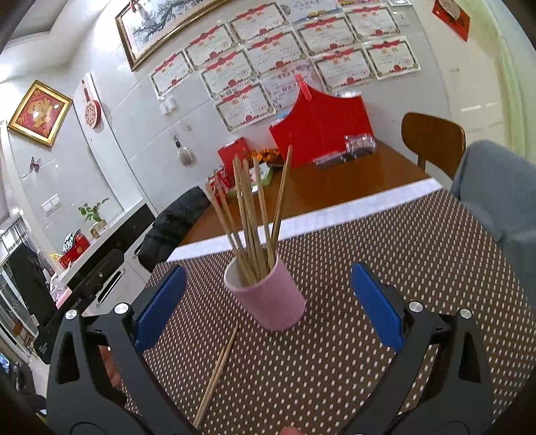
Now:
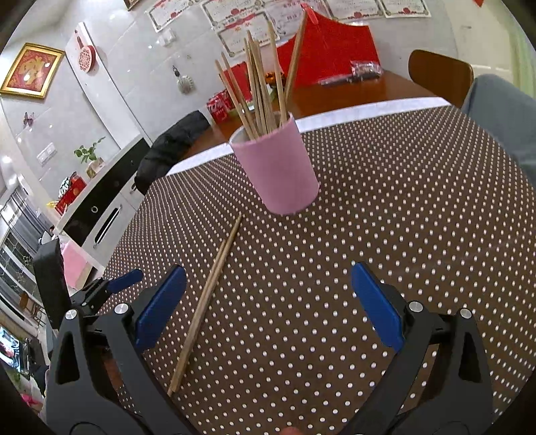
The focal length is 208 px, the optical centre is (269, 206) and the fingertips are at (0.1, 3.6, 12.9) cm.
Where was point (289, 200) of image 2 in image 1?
[278, 321]
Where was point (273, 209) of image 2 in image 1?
[265, 325]
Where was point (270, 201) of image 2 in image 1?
[262, 321]
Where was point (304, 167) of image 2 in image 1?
[290, 298]
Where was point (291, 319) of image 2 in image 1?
[281, 420]
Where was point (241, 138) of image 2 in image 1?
[235, 270]
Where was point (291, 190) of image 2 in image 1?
[279, 315]
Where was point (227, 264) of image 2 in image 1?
[227, 367]
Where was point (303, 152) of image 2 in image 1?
[289, 284]
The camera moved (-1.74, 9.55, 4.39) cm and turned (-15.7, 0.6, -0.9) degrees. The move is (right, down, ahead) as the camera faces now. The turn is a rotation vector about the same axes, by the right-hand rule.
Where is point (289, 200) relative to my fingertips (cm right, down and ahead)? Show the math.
In image 1: (278, 321)
Lens distortion: too large to triangulate
Depth ≈ 25.3 cm
Right of the camera = (x - centre x) · depth / focal length = (289 - 269) · 25.3 / 208 = 2.4 cm
Down from the camera = (y - centre y) · depth / focal length = (200 - 206) · 25.3 / 208 = -0.7 cm
From the fingertips = (right, down, depth) - fingertips = (2.4, -0.7, 25.3) - (0.1, 3.6, 12.9) = (2.3, -4.3, 12.4) cm
If I closed now, would that point be between the fingertips? no
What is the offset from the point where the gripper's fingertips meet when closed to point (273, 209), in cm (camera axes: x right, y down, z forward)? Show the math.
In image 1: (265, 325)
Lens distortion: too large to triangulate
Depth ≈ 27.0 cm
Right of the camera = (x - centre x) · depth / focal length = (273 - 269) · 27.0 / 208 = 0.5 cm
Down from the camera = (y - centre y) · depth / focal length = (209 - 206) · 27.0 / 208 = 0.4 cm
From the fingertips = (right, down, depth) - fingertips = (0.5, 0.4, 27.0) - (0.1, 3.6, 12.9) = (0.4, -3.2, 14.1) cm
If I closed now, would that point be between the fingertips? no
